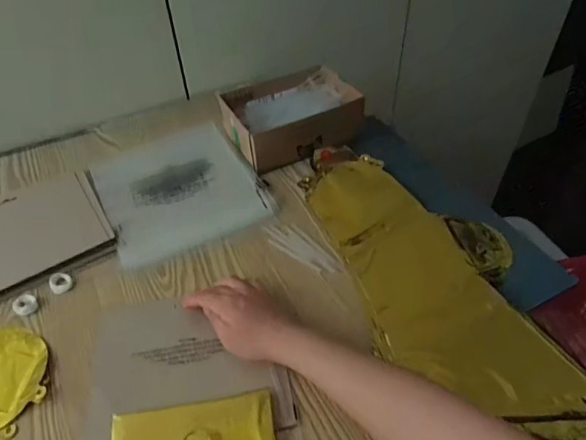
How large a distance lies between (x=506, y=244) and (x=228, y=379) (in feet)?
1.235

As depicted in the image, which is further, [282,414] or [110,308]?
[110,308]

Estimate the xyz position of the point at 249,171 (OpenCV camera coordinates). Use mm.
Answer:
(-62, -70, 660)

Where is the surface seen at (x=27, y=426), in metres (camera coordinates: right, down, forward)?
(-0.252, 0.196, 0.424)

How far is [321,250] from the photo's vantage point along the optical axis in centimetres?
56.4

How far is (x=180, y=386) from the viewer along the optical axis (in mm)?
443

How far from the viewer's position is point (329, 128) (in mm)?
667

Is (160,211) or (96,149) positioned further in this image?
(96,149)

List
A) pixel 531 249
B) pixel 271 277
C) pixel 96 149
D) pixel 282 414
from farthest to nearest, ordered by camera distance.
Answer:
pixel 96 149 > pixel 531 249 > pixel 271 277 > pixel 282 414

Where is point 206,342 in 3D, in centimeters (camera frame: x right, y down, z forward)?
(-9.0, 12.6, 47.1)

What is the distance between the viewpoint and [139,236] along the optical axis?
23.00 inches

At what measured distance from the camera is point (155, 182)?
0.651 metres

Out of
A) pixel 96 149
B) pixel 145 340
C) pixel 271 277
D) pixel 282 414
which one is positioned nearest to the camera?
pixel 282 414

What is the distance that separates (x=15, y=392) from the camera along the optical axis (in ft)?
1.459

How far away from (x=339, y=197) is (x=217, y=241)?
0.567ft

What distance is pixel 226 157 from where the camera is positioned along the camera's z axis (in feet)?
2.236

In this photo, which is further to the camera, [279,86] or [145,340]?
[279,86]

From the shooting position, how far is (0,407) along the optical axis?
0.434m

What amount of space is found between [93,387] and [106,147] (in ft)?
1.282

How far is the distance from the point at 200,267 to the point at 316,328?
0.161 m

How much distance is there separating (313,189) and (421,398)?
357 millimetres

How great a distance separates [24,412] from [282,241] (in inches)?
12.89

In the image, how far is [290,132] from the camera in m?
0.659
